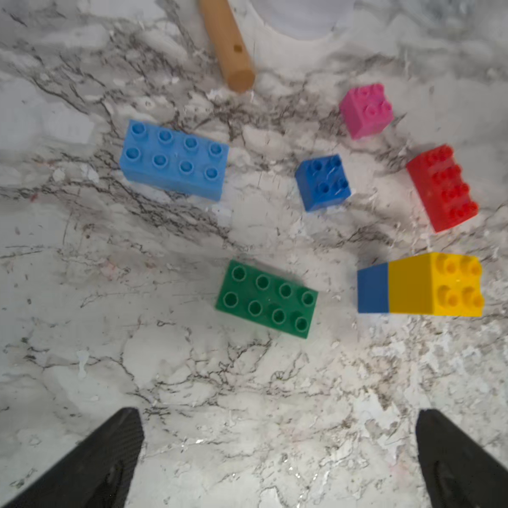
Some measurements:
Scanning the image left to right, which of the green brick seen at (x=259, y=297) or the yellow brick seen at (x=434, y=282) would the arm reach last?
the yellow brick
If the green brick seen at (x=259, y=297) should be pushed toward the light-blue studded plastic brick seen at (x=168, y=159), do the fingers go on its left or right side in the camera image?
right
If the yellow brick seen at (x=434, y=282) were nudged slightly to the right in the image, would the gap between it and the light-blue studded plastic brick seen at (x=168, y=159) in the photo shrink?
no
